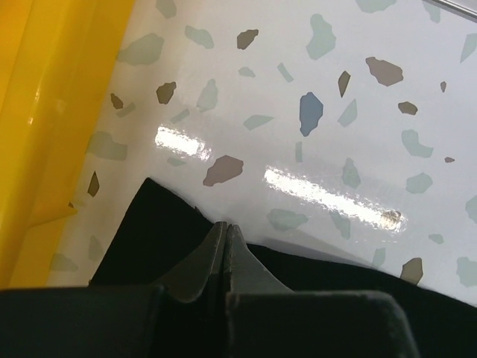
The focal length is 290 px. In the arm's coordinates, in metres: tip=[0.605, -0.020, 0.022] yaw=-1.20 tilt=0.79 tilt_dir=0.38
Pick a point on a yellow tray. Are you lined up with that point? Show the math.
Yellow tray: at (60, 45)
Spot straight below the gripper: (227, 227)
Error right in the image: about -0.049 m
Error up in the image: about 0.068 m
Image right, in the arm's axes = (cos(yaw), sin(yaw)) = (cos(-1.20), sin(-1.20)) = (0.362, -0.932)
Image up, in the arm's axes = (-sin(yaw), cos(yaw)) = (0.932, 0.362)
Move = error right * image right + error up * image up = -0.049 * (0.362, -0.932) + 0.068 * (0.932, 0.362) = (0.046, 0.070) m
Goal = tip + move = (0.605, -0.020) + (0.046, 0.070) = (0.651, 0.050) m
Length of the move = sqrt(0.046^2 + 0.070^2) = 0.084 m
Lined up (within 0.02 m)? 0.084 >= 0.02, so no
